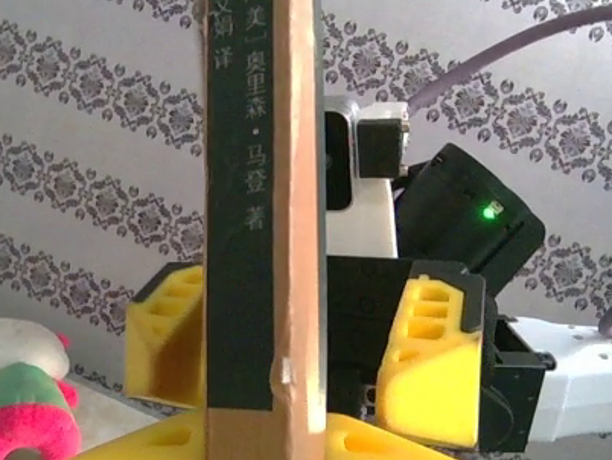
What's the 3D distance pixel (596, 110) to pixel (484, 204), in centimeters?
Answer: About 41.6 centimeters, straight-line.
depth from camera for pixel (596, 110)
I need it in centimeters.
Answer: Close to 63.9 centimeters.
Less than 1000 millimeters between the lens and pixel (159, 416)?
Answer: Yes.
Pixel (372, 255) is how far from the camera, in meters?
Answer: It's roughly 0.253 meters from the lens.
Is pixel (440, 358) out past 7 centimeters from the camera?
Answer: Yes.
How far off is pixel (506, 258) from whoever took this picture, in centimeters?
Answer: 31.6 centimeters from the camera.
